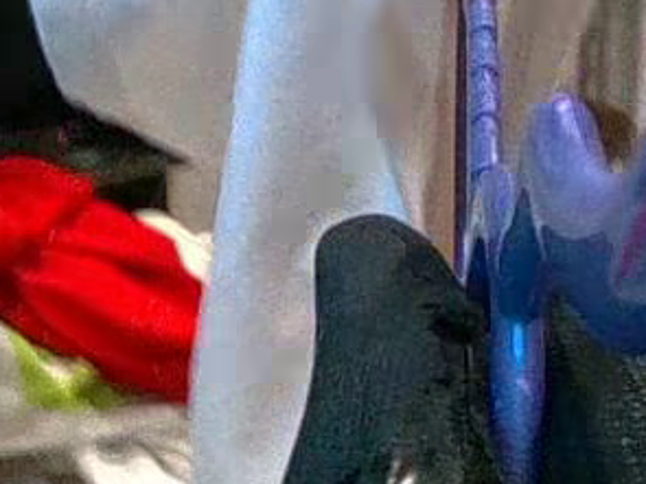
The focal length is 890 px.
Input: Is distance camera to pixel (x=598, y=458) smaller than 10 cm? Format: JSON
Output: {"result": true}
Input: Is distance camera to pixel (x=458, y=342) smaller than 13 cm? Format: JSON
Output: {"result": true}
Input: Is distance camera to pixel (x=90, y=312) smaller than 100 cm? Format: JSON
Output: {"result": true}
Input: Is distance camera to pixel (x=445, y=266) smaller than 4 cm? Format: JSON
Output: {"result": false}
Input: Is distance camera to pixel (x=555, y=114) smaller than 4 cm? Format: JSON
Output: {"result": false}
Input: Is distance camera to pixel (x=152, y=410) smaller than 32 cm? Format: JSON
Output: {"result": false}
